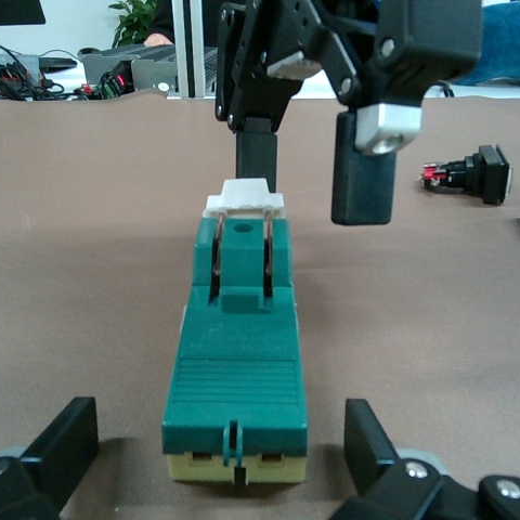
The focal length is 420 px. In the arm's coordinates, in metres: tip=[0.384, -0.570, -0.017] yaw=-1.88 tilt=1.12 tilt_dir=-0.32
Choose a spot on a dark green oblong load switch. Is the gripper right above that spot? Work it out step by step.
Dark green oblong load switch: at (236, 368)
Where the gripper would land: (221, 423)
Offset right in the picture ≈ 0.007 m
Offset up in the picture ≈ -0.008 m (as if seen from straight overhead; perspective puts the point's pixel above the landing spot)
Picture right, in the arm's axes = (cos(yaw), sin(yaw)) = (cos(-1.88), sin(-1.88)) = (-0.304, -0.953)
Picture up, in the arm's axes = (-sin(yaw), cos(yaw)) = (0.953, -0.304)
Move = offset right * picture right + offset up * picture up = 0.007 * (-0.304, -0.953) + (-0.008) * (0.953, -0.304) = (-0.010, -0.004) m
Goal = tip + move = (0.384, -0.570) + (-0.010, -0.004) = (0.374, -0.574) m
Distance to move = sqrt((-0.010)^2 + (-0.004)^2) = 0.011 m
Lined up (within 0.02 m)? 0.011 < 0.02, so yes
